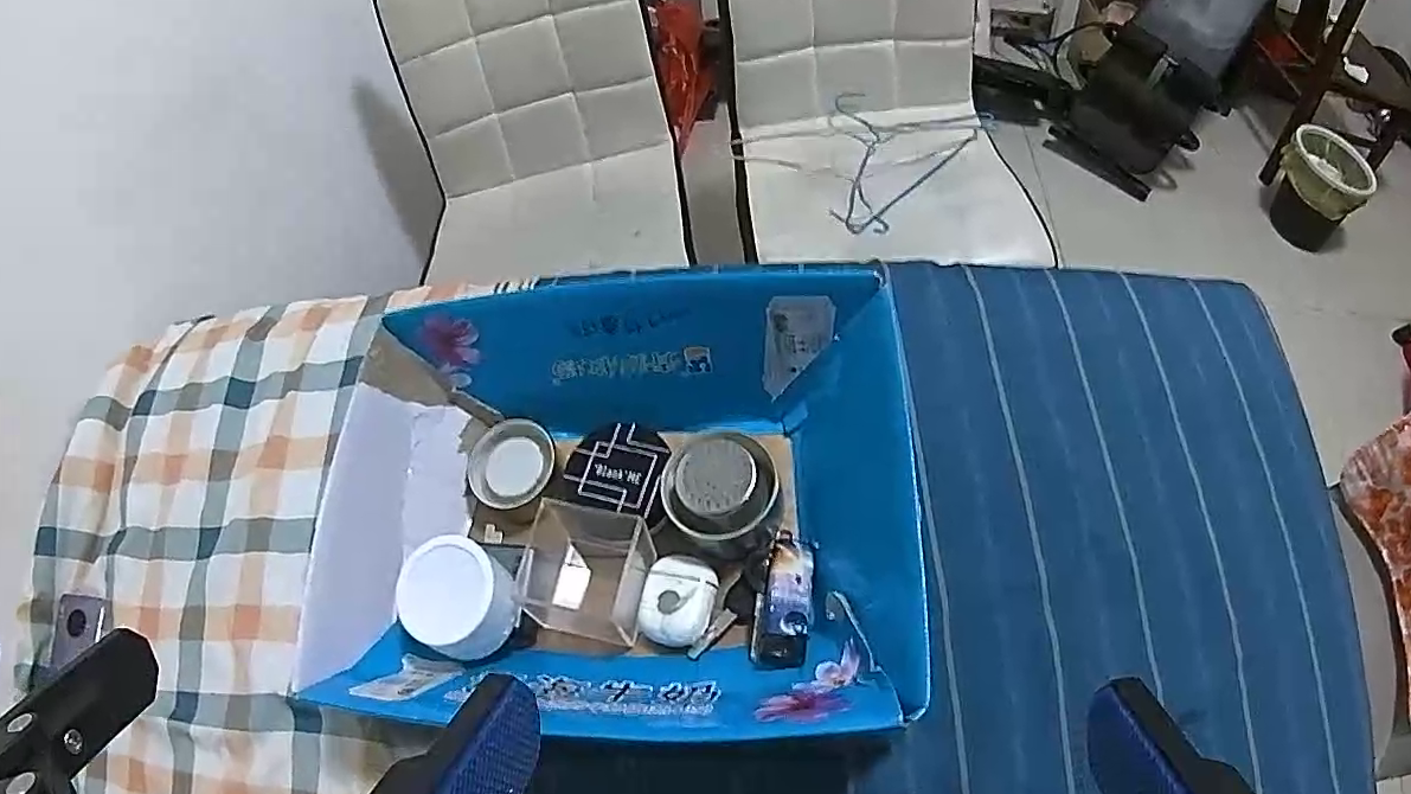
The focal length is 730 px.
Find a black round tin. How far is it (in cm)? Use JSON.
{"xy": [614, 476], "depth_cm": 44.7}
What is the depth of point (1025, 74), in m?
1.599
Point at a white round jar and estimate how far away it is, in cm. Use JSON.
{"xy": [450, 595], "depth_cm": 36.9}
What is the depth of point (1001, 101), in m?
1.721
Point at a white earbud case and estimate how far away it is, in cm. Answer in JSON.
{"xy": [678, 599], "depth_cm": 41.6}
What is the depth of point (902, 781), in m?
0.392
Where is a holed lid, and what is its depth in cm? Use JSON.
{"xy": [719, 490], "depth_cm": 40.5}
